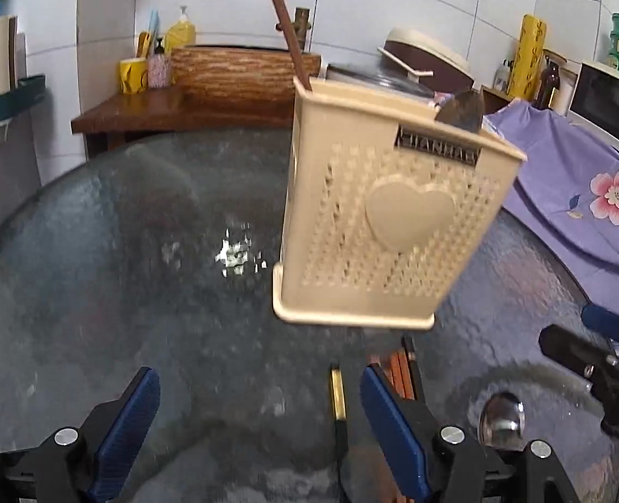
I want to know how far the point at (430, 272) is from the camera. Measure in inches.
8.8 inches.
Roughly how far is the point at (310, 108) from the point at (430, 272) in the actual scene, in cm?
13.8 centimeters.
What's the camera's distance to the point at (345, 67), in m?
0.728 meters.
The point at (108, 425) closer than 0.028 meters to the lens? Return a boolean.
False
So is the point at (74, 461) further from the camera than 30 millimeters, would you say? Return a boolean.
True
